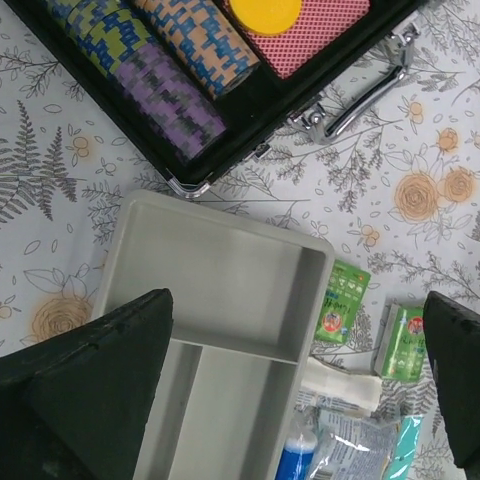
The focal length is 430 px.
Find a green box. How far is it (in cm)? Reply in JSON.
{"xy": [349, 279], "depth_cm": 32.2}
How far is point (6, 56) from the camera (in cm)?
27.2
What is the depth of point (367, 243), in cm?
34.5
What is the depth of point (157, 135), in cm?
26.9
